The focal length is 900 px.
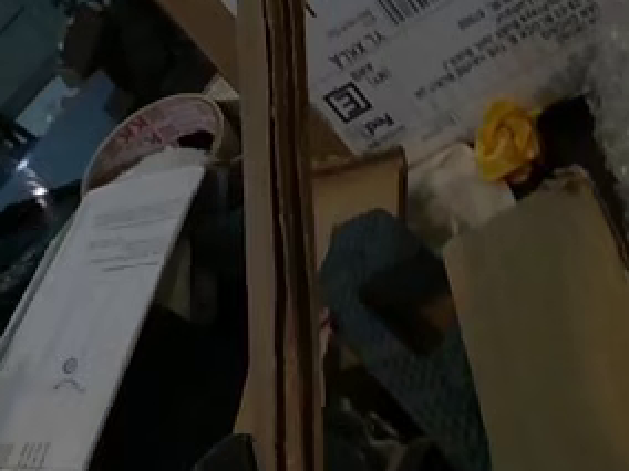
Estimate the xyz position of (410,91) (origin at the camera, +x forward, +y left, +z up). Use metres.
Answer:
(0.323, -0.032, 0.049)

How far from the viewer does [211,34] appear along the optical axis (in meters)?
0.32

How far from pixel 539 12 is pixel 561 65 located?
0.070 ft

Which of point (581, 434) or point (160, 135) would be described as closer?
point (581, 434)

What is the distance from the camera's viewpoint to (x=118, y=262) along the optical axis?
28.2 centimetres

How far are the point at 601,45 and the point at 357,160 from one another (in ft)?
0.40

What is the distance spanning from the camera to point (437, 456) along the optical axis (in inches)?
9.29

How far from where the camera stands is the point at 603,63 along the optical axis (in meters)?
0.20

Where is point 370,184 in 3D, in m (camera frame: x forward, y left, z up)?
(0.310, -0.018, 0.017)

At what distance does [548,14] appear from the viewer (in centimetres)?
29.8

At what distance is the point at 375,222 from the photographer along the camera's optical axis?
0.27 m

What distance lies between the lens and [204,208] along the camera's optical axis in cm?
31.2

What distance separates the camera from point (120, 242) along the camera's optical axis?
0.29m

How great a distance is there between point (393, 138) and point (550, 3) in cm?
7.1

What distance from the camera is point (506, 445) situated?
178 mm

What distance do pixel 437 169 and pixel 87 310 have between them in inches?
5.32

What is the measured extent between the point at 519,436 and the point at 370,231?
10.2 cm

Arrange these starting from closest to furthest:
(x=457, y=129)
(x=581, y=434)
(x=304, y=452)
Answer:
(x=304, y=452) < (x=581, y=434) < (x=457, y=129)

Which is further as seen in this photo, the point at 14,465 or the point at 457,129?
the point at 457,129

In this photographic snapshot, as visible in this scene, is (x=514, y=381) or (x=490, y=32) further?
(x=490, y=32)

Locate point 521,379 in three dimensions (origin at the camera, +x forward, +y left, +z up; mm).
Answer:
(186, -41, -29)

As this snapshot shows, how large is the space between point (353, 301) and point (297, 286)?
0.17 m

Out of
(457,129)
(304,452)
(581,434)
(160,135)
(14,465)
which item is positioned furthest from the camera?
(160,135)
